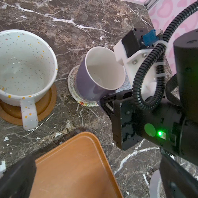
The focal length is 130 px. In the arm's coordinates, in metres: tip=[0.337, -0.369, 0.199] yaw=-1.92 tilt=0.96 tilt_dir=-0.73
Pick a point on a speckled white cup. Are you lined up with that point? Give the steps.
Speckled white cup: pixel (17, 65)
Spot straight below the gripper: (50, 152)
Offset right in the image ~ -0.079 m
Offset up in the image ~ 0.143 m
Image right, in the arm's axes = (cos(yaw), sin(yaw)) = (cos(-1.92), sin(-1.92)) = (-0.342, -0.940)
Image up, in the arm's axes = (-sin(yaw), cos(yaw)) = (0.940, -0.342)
Move = offset right * image right + offset up * image up = -0.079 * (-0.342, -0.940) + 0.143 * (0.940, -0.342) = (0.161, 0.025) m
New position = tip + move = (0.337, -0.369) + (0.161, 0.025) = (0.498, -0.344) m
Length of the move = sqrt(0.161**2 + 0.025**2) = 0.163 m
Lined up (within 0.02 m)? 0.163 >= 0.02, so no
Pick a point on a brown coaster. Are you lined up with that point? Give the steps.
Brown coaster: pixel (44, 107)
Spot straight below the gripper: (50, 152)
Offset right in the image ~ -0.020 m
Offset up in the image ~ 0.076 m
Image right, in the arm's axes = (cos(yaw), sin(yaw)) = (cos(-1.92), sin(-1.92)) = (-0.342, -0.940)
Image up, in the arm's axes = (-sin(yaw), cos(yaw)) = (0.940, -0.342)
Move = offset right * image right + offset up * image up = -0.020 * (-0.342, -0.940) + 0.076 * (0.940, -0.342) = (0.078, -0.007) m
New position = tip + move = (0.337, -0.369) + (0.078, -0.007) = (0.415, -0.376) m
Length of the move = sqrt(0.078**2 + (-0.007)**2) = 0.078 m
Lined up (within 0.02 m)? 0.078 >= 0.02, so no
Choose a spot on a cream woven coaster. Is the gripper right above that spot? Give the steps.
Cream woven coaster: pixel (73, 83)
Spot straight below the gripper: (50, 152)
Offset right in the image ~ 0.035 m
Offset up in the image ~ 0.135 m
Image right, in the arm's axes = (cos(yaw), sin(yaw)) = (cos(-1.92), sin(-1.92)) = (-0.342, -0.940)
Image up, in the arm's axes = (-sin(yaw), cos(yaw)) = (0.940, -0.342)
Move = offset right * image right + offset up * image up = 0.035 * (-0.342, -0.940) + 0.135 * (0.940, -0.342) = (0.115, -0.079) m
New position = tip + move = (0.337, -0.369) + (0.115, -0.079) = (0.452, -0.448) m
Length of the move = sqrt(0.115**2 + (-0.079)**2) = 0.140 m
Lined up (within 0.02 m)? 0.140 >= 0.02, so no
